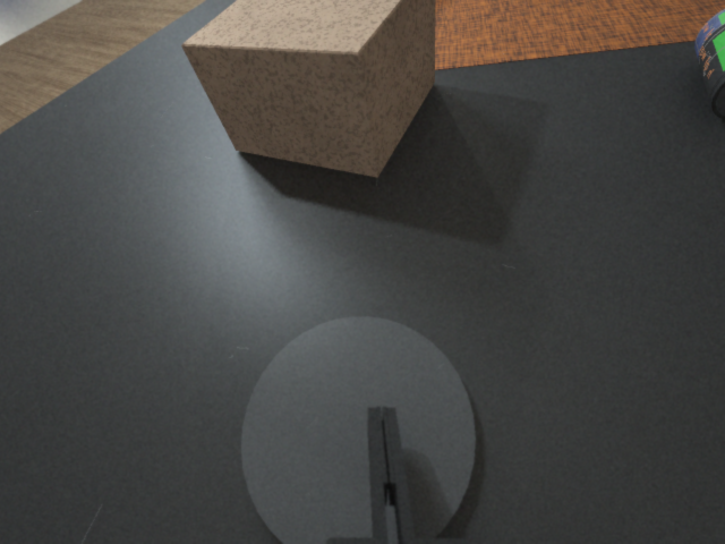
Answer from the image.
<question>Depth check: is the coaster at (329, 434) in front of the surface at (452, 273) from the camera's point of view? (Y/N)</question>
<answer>Y</answer>
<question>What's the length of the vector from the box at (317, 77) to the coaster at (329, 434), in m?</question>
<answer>0.165 m</answer>
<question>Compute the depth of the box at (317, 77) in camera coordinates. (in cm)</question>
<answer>18.2 cm</answer>
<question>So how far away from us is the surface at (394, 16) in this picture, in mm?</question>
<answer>184 mm</answer>
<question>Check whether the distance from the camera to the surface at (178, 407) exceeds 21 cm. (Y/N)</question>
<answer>N</answer>
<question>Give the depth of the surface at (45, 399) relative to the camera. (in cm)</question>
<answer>17.2 cm</answer>
